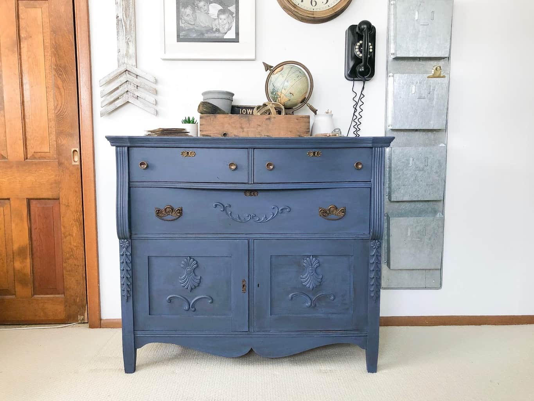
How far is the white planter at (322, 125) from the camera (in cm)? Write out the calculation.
Edges: (322, 112), (322, 135)
Real span ≈ 12.0 cm
Span in pixels = 135 - 112 = 23 px
Focal length ≈ 360 px
Depth = focal length · real span / span in pixels = 360 · 12.0 / 23 = 187.8 cm
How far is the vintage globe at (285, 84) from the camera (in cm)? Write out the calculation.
Edges: (287, 63), (287, 110)
Real span ≈ 24.6 cm
Span in pixels = 110 - 63 = 47 px
Depth = focal length · real span / span in pixels = 360 · 24.6 / 47 = 188.4 cm
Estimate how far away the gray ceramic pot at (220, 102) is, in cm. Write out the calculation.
Edges: (202, 100), (233, 100)
Real span ≈ 16.6 cm
Span in pixels = 233 - 202 = 31 px
Depth = focal length · real span / span in pixels = 360 · 16.6 / 31 = 192.8 cm
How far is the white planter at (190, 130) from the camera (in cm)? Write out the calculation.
Edges: (182, 125), (198, 125)
Real span ≈ 8.8 cm
Span in pixels = 198 - 182 = 16 px
Depth = focal length · real span / span in pixels = 360 · 8.8 / 16 = 198.0 cm
